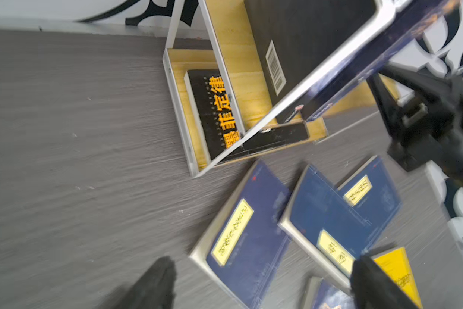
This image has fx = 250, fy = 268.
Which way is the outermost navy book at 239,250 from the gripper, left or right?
Left, no doubt.

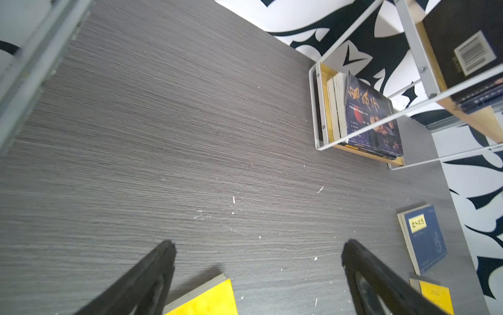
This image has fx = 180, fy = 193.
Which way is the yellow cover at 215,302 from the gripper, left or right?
Left, no doubt.

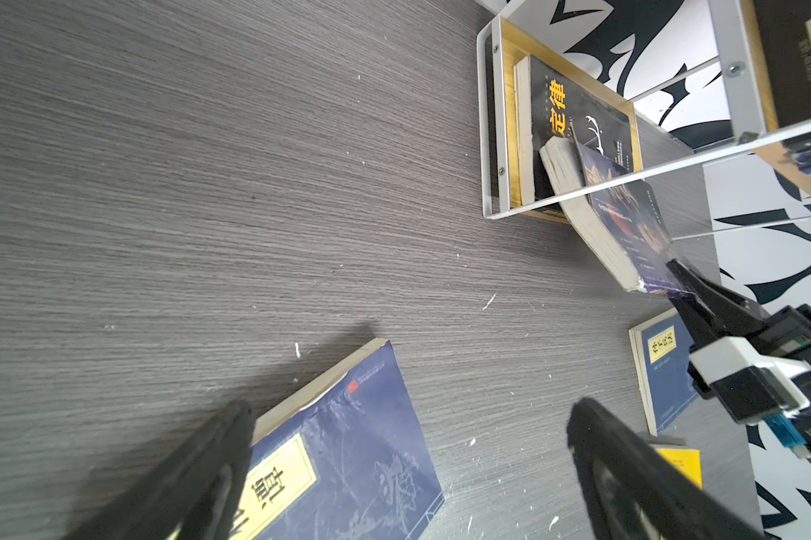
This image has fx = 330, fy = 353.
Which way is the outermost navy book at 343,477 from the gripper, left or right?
Left, no doubt.

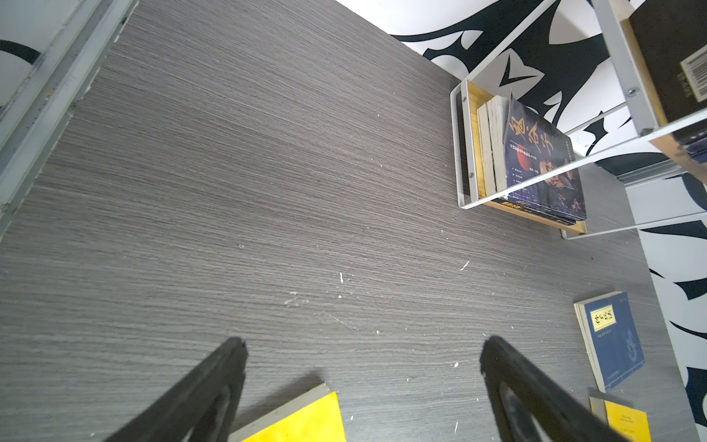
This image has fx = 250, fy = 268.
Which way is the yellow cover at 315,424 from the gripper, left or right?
Left, no doubt.

